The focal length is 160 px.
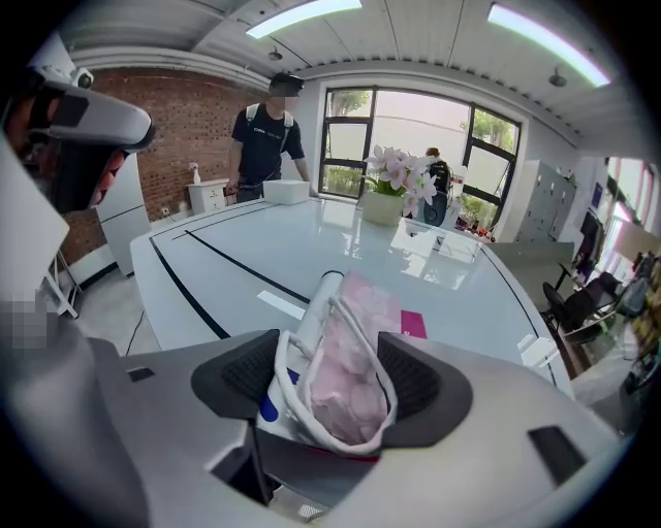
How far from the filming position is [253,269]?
0.625 ft

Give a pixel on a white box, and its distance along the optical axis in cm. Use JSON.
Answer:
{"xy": [286, 191], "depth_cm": 46.5}

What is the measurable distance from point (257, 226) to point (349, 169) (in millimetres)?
3065

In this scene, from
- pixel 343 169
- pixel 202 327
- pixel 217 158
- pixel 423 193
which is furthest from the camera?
pixel 343 169

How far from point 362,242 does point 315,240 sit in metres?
0.087

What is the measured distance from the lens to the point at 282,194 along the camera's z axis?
1.553 feet

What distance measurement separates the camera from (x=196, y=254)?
0.205 meters

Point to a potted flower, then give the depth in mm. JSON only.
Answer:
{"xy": [384, 197], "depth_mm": 358}

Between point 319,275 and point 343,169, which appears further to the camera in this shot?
point 343,169

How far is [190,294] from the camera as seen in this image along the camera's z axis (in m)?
0.139

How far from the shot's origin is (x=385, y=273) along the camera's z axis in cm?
20.9

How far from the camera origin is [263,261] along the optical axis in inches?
8.20

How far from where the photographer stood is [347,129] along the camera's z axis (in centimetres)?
245.4

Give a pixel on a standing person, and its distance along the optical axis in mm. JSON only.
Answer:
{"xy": [266, 129], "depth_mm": 855}

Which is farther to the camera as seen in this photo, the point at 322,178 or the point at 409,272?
the point at 322,178

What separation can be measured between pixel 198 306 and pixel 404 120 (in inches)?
133.84

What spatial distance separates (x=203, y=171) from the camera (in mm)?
1932

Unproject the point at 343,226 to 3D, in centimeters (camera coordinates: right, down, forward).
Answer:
(3.7, -7.3, 35.5)

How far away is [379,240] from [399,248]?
4.1 cm

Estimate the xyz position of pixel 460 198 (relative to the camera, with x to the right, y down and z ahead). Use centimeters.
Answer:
(188.3, -84.3, 174.2)
